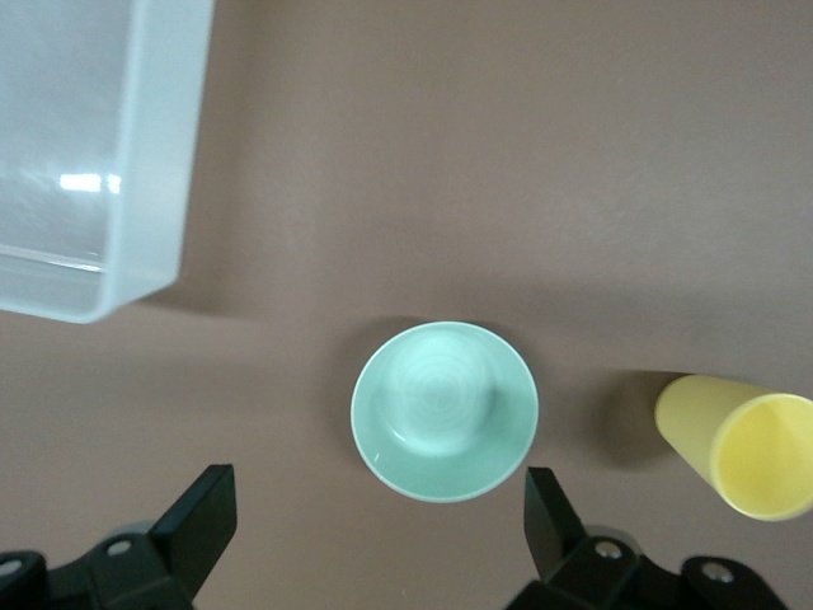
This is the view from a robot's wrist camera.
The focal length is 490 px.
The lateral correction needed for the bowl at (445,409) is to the right.
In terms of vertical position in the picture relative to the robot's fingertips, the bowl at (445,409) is further up.
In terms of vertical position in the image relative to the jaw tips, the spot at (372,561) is further down.
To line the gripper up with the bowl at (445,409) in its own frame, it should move 1.4 inches right and 1.0 inches down.
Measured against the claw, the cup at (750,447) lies right.
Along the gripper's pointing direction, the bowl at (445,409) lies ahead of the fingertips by 7.5 inches.
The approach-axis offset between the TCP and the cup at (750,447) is 6.5 inches.
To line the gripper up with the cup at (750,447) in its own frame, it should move 9.5 inches right and 1.8 inches down.
